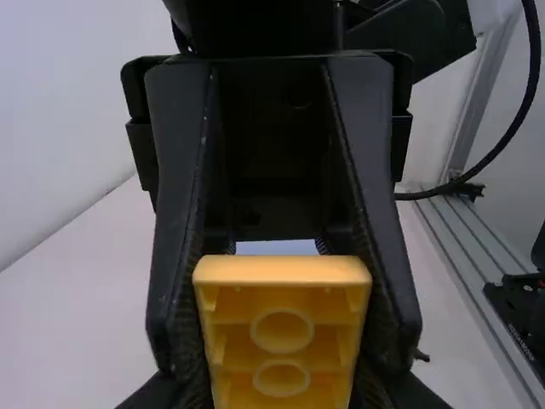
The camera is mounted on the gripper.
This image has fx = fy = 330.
[INFO] closer to camera (the point at (382, 15) vs the point at (186, 261)): the point at (186, 261)
[INFO] depth to the point at (19, 53): 47.0cm
[INFO] sensor-to-point at (198, 315) distance: 6.4cm
[INFO] the point at (401, 48) depth (from camera): 17.4cm
[INFO] the point at (40, 368) distance from viewpoint: 34.4cm
